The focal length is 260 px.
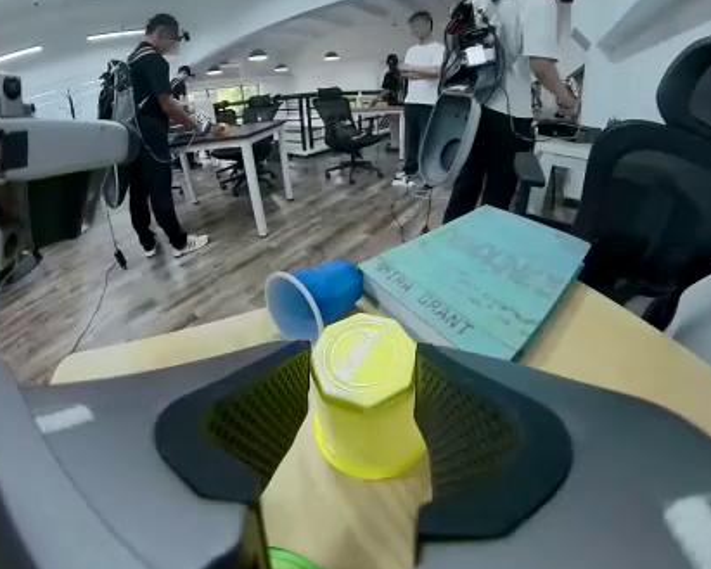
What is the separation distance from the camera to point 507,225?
31.8 centimetres

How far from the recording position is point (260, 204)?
1.707 meters

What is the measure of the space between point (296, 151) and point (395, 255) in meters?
4.042

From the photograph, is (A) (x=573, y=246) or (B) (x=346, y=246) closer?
(A) (x=573, y=246)

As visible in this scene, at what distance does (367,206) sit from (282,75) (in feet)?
14.721

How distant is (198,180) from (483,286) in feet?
12.936

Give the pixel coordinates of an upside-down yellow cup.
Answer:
[367,396]

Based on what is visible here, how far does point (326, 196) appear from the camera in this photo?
93.27 inches

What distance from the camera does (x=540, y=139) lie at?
913 millimetres

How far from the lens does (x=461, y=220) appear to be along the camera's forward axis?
0.342 meters

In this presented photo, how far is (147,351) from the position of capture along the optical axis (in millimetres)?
243

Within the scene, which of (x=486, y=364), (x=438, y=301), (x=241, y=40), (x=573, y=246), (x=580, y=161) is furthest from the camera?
(x=241, y=40)

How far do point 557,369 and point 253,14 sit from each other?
16.510ft

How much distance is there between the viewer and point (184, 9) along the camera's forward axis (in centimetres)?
279.0

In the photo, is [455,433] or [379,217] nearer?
[455,433]

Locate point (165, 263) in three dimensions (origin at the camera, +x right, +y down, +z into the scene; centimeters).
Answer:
(-134.2, -8.5, 163.3)

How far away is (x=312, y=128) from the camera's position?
356.1cm

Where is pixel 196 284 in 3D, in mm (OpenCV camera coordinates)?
(-950, 35, 1458)
